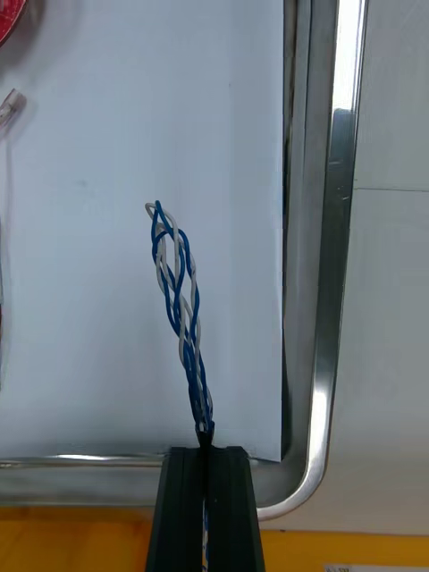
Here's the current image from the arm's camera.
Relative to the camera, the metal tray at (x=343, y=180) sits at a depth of 143 mm.
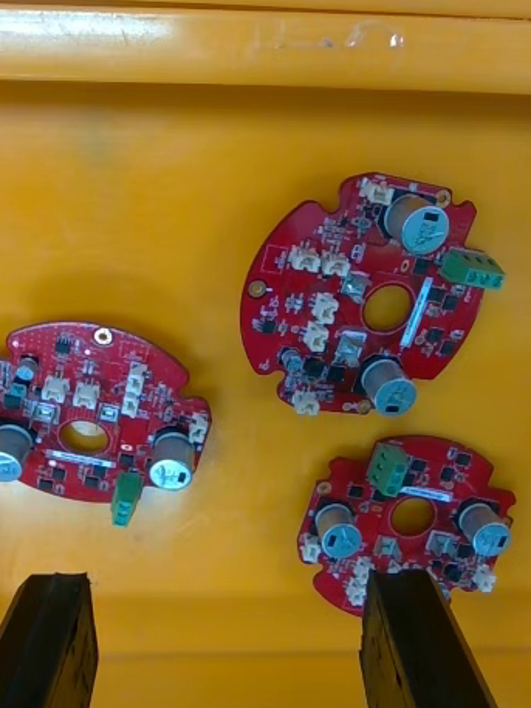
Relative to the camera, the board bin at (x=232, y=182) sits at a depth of 202 mm.
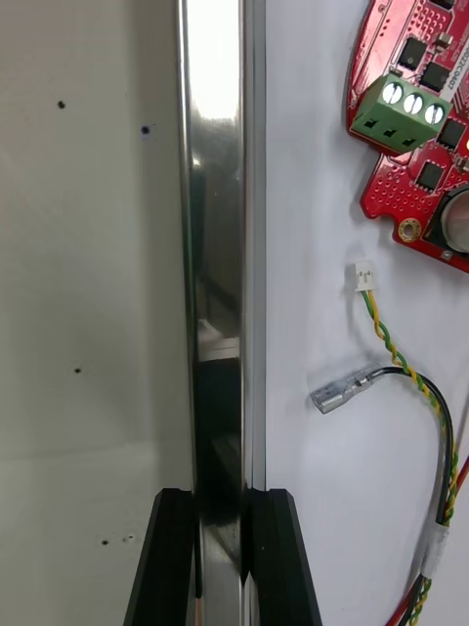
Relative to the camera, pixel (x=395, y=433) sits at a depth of 140 mm.
